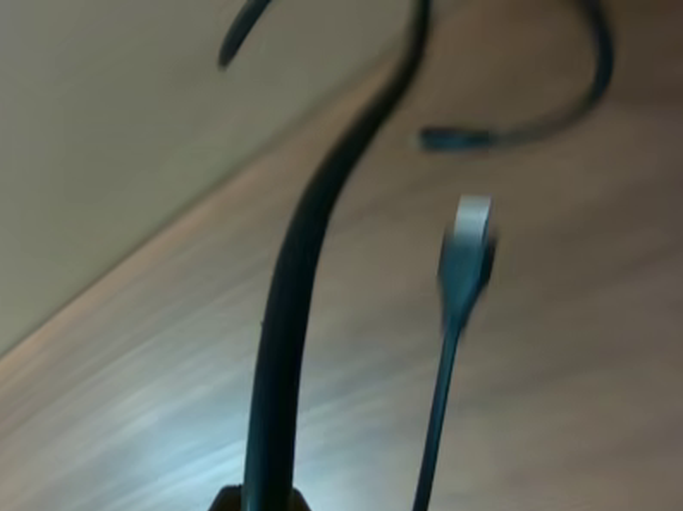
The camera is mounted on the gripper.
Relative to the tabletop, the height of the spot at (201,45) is 0.137 meters.
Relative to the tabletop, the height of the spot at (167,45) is 0.157 meters.
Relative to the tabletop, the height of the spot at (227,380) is 0.000 meters.
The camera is 0.419 meters above the tabletop.
